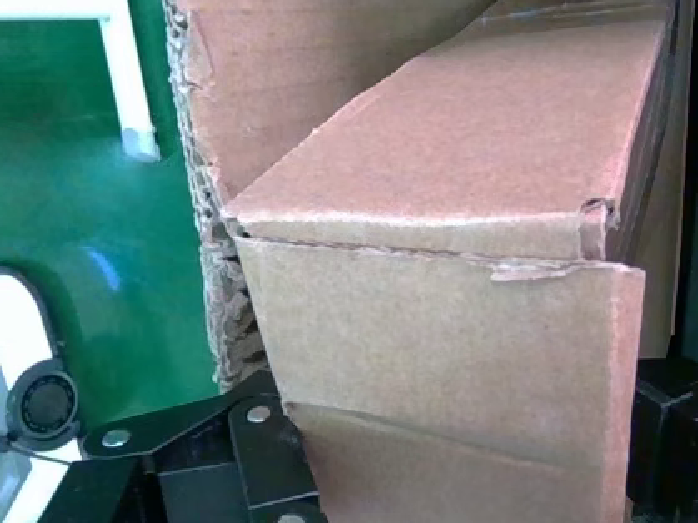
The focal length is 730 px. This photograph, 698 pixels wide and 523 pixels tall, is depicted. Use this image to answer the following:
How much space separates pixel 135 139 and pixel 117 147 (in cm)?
6.6

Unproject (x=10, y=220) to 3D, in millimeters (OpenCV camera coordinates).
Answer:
(-808, -95, 1853)

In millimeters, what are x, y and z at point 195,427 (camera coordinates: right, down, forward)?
(-26, 29, 127)

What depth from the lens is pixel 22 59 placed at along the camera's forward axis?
5.291ft

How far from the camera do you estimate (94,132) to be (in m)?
1.581

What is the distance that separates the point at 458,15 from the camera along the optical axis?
221 millimetres

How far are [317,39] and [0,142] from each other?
1781 mm

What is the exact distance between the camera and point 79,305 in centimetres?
183.9

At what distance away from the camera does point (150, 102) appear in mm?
1481

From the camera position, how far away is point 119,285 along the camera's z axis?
5.682 feet

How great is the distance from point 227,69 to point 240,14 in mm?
11

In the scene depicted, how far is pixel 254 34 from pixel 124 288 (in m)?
1.647

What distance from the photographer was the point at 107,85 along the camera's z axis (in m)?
1.509

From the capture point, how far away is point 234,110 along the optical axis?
6.21 inches

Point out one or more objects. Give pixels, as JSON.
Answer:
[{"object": "small box", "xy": [455, 368]}]
